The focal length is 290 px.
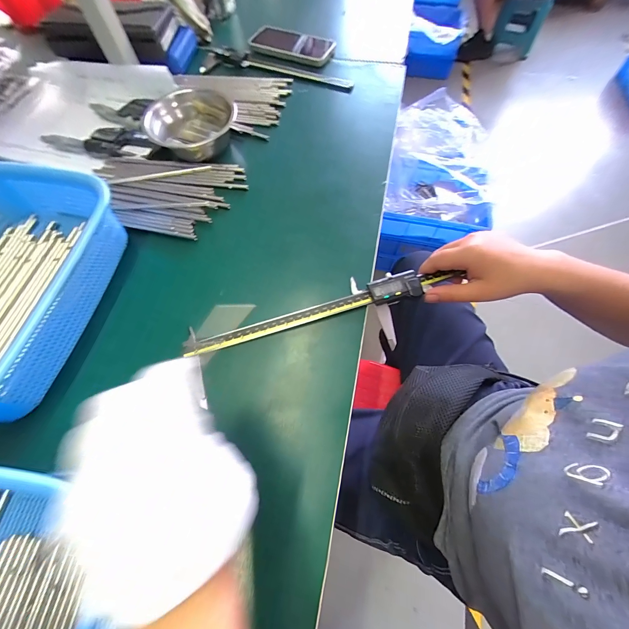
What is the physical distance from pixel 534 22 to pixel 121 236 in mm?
2249

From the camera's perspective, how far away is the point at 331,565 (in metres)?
0.785

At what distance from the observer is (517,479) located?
19.8 cm

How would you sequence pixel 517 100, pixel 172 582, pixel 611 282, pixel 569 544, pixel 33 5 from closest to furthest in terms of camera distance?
pixel 172 582 < pixel 569 544 < pixel 611 282 < pixel 33 5 < pixel 517 100

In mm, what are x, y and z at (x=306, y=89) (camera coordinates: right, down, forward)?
(-14, -376, 490)

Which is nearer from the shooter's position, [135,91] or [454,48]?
[135,91]

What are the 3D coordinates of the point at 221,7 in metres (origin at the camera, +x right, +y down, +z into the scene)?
(-0.184, -0.601, 0.576)

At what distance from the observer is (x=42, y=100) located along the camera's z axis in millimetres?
475

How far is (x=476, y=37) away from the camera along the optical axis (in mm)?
1485

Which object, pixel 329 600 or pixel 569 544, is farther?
pixel 329 600

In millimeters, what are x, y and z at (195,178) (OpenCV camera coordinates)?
(-170, -192, 410)

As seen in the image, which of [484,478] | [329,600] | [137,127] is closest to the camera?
[484,478]

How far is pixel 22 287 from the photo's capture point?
0.322m

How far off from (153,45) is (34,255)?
0.376 m

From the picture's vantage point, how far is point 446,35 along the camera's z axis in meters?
1.415

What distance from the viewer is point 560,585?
0.148m

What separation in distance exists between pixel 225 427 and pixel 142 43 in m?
0.584

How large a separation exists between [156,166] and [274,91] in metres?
0.229

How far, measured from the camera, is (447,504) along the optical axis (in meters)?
0.310

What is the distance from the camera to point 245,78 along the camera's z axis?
49.7 centimetres

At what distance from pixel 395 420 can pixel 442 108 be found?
1.514 m

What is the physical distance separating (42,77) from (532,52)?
228.0cm

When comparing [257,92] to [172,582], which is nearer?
[172,582]
